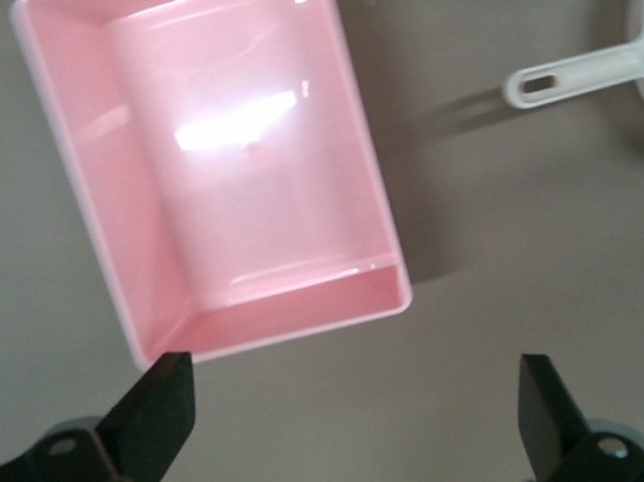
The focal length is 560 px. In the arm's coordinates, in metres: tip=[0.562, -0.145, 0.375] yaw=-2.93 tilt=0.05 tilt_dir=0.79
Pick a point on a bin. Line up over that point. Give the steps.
Bin: pixel (72, 129)
Spot straight below the gripper: (395, 197)
Gap right in the picture ≈ -0.262 m
Gap up in the picture ≈ 0.073 m
Picture right, in the arm's axes = (cos(yaw), sin(yaw)) = (cos(-2.93), sin(-2.93)) = (-0.978, -0.210)
Picture up, in the arm's axes = (-sin(yaw), cos(yaw)) = (0.210, -0.978)
Move = gap right · picture right + gap up · picture up = -0.262 · (-0.978, -0.210) + 0.073 · (0.210, -0.978) = (0.272, -0.016) m
Target = tip + move = (0.562, -0.145) + (0.272, -0.016) = (0.834, -0.161) m
Distance to move = √(0.272² + (-0.016)²) = 0.272 m
Lined up to begin with (within 0.02 m)? 0.272 ≥ 0.02, so no
